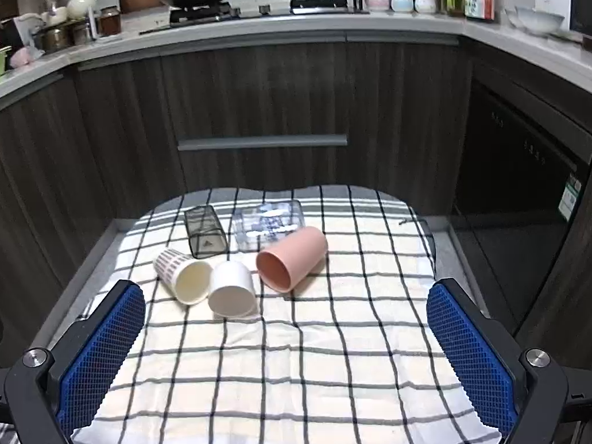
Is the 4.7 inches opening of the gripper too small for the pink cup near (x=287, y=261)?
a) No
b) Yes
a)
What should the robot do to move the pink cup near (x=287, y=261) to where the white cup near (x=230, y=297) is? Give the distances along the camera's left/right, up/down and forward/back.
a) 3.2 inches right, 1.9 inches down and 1.2 inches back
b) 3.2 inches right, 1.9 inches up and 1.2 inches back
c) 3.2 inches left, 1.9 inches down and 1.2 inches back
d) 3.2 inches left, 1.9 inches up and 1.2 inches back
c)
